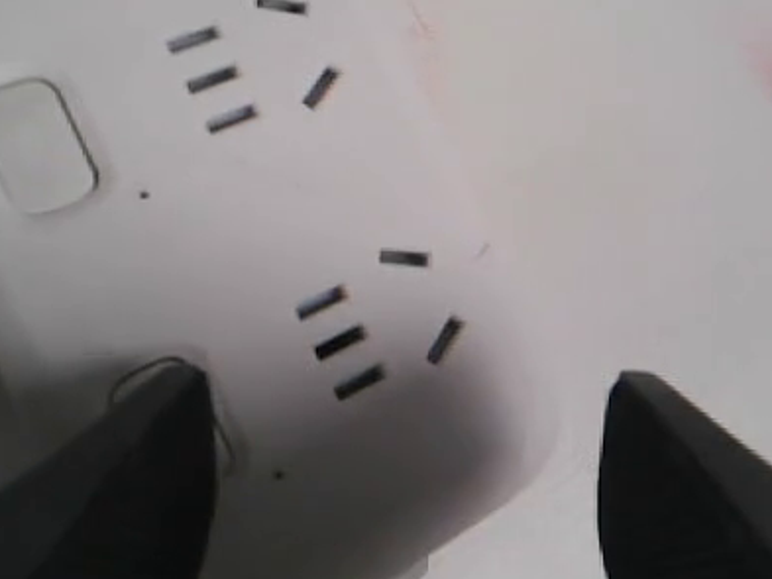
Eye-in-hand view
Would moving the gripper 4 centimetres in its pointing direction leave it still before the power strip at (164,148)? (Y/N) N
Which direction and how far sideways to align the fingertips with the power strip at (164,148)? 3 centimetres to the left to line up with the power strip at (164,148).
